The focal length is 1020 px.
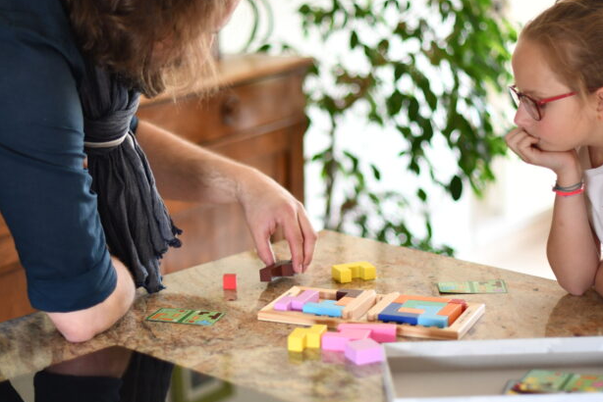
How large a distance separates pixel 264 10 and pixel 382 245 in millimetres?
1967

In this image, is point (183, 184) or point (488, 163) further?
point (488, 163)

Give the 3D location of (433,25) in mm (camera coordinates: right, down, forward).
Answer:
(540, -720, 4183)

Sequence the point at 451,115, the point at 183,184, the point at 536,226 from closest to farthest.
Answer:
the point at 183,184, the point at 451,115, the point at 536,226

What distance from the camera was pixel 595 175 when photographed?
5.79 ft

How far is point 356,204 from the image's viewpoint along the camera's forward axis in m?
3.66

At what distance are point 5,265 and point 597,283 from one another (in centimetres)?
144

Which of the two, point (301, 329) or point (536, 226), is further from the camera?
point (536, 226)

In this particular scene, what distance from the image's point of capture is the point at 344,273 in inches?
64.7

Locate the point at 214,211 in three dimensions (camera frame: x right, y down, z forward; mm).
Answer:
(-256, 30, 3023)

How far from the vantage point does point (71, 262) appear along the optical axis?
1335 mm

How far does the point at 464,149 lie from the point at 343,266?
1.82 meters

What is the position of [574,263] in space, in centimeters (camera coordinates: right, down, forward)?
(43, 10, 162)

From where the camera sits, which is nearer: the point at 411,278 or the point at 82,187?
the point at 82,187

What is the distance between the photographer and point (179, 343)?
144 cm

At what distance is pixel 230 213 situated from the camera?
10.2 ft

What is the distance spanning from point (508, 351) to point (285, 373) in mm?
287

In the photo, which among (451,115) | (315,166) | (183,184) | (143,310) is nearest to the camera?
(143,310)

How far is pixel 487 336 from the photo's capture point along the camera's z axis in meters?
1.41

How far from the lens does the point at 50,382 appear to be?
1.34 meters

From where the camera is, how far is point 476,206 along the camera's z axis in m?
4.82

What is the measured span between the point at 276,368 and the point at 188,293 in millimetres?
342

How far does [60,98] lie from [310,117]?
253cm
